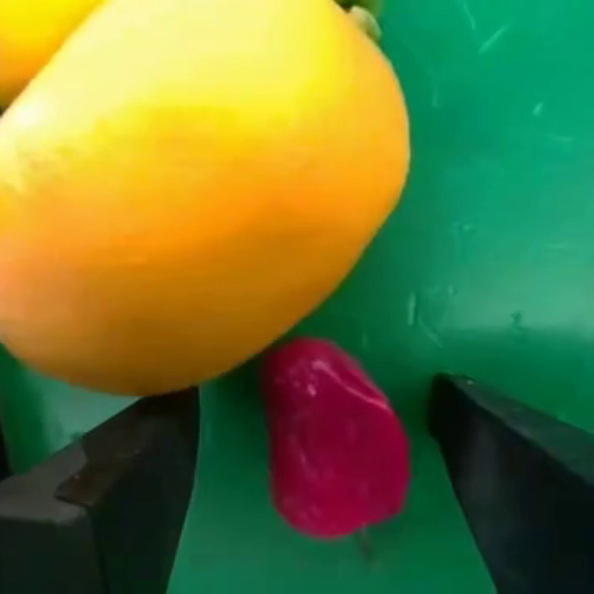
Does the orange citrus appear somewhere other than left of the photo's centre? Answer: no
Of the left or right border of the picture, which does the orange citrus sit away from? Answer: right
